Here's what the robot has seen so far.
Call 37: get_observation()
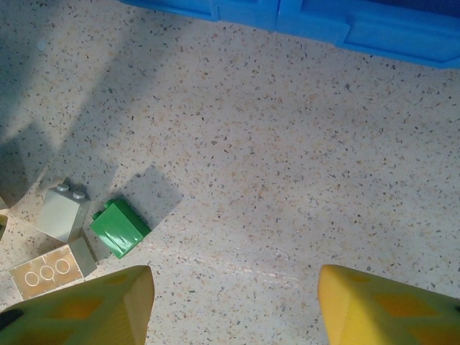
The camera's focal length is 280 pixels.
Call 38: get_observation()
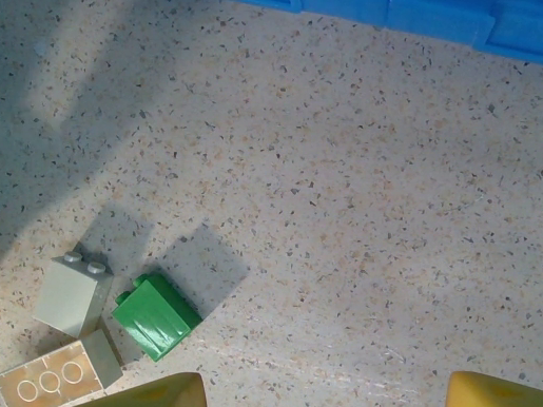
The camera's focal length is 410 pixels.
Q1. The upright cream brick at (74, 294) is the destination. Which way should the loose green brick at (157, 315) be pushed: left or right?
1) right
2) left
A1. 2) left

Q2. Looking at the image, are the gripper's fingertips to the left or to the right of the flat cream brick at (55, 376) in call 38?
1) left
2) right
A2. 2) right

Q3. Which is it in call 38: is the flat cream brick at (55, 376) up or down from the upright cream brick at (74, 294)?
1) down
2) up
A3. 1) down

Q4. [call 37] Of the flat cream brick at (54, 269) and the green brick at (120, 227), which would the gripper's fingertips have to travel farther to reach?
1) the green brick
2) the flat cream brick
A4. 2) the flat cream brick

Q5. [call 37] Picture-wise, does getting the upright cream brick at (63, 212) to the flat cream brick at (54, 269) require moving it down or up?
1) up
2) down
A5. 2) down

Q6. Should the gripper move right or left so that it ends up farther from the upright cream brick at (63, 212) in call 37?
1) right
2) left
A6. 1) right

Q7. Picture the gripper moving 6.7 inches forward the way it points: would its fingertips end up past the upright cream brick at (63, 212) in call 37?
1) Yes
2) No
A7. 1) Yes

